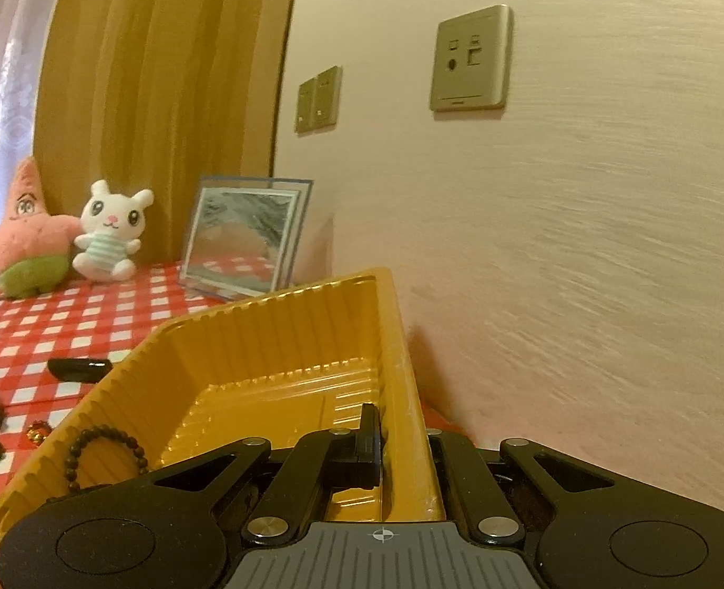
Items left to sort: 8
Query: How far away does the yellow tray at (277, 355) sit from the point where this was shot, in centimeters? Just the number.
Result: 29.9
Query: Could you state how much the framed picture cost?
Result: The price of the framed picture cannot be determined from this photo.
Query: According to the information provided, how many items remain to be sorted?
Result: 8 items
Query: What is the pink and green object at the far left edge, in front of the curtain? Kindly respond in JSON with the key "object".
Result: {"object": "starfish-shaped plush toy"}
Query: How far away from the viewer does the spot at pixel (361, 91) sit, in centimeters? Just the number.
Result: 41.0
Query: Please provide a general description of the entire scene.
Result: A black gripper extends from the bottom of the view toward a yellow plastic container that has a dark beaded bracelet in it. Behind the container, two plush toys and a framed picture stand on a red and white checkered cloth. A pale wall with switch plates or sockets is on the right, and a golden-brown curtain hangs in the background.
